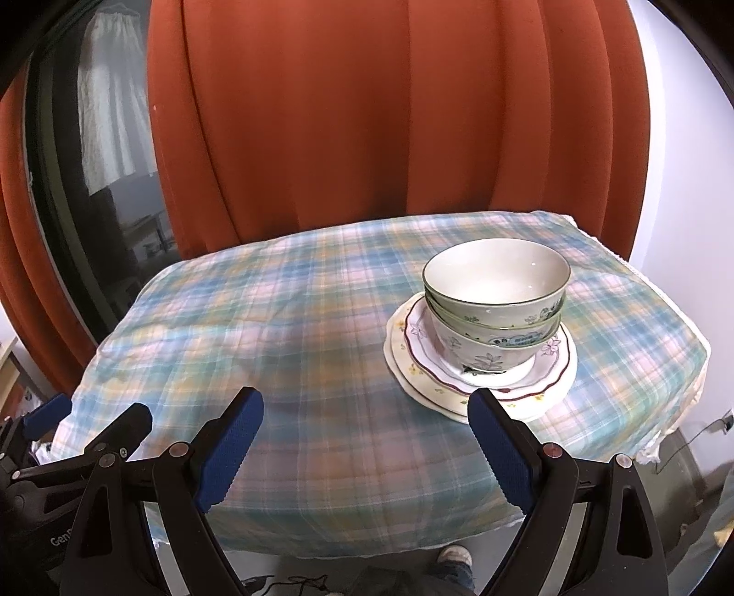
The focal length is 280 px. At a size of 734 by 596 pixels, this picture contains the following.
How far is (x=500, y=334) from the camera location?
179mm

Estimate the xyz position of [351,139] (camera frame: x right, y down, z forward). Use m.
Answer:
(-0.029, -0.382, 0.533)

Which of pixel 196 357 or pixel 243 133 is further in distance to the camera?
pixel 243 133

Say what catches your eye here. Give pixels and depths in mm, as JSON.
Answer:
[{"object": "tabletop", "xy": [285, 330], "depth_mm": 374}]

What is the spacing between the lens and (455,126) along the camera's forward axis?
51.4cm

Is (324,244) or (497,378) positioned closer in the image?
(497,378)

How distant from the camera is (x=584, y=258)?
47.3 centimetres

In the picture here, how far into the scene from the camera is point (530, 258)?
0.229m

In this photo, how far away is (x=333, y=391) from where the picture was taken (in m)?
0.287

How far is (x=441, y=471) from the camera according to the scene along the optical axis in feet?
0.674

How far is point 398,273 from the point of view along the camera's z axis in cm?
46.8

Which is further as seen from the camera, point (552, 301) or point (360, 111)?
point (360, 111)

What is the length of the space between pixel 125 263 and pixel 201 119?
1.087m

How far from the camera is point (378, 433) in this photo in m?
0.242

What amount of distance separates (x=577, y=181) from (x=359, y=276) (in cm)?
67.7

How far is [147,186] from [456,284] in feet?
6.772

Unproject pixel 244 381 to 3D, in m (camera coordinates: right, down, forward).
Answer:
(-0.141, 0.078, 0.304)

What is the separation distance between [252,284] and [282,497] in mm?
384
